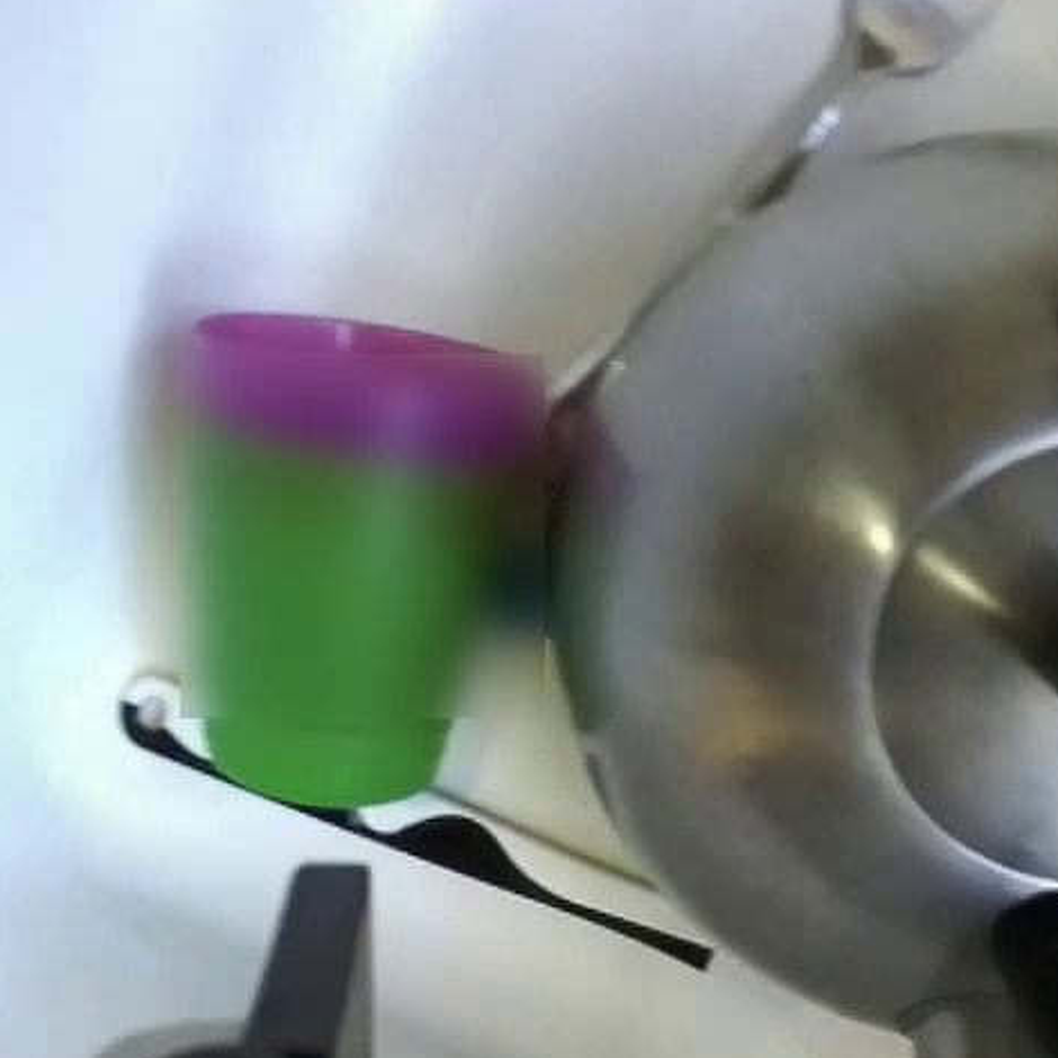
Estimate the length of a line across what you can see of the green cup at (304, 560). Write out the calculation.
Actual span ≈ 6.7 cm
Opposite edges: (189, 544), (492, 587)
Span in pixels = √((492 - 189)² + (587 - 544)²) = 306 px
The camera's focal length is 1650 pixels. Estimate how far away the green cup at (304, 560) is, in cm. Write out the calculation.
Distance from the camera = focal length · actual span / span in pixels = 1650 · 6.7 / 306 = 36.1 cm
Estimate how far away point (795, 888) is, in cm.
27.6
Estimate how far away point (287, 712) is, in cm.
36.5
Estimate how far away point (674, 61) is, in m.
0.379
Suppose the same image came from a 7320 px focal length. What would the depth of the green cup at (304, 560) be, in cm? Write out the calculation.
Distance from the camera = focal length · actual span / span in pixels = 7320 · 6.7 / 306 = 160.3 cm
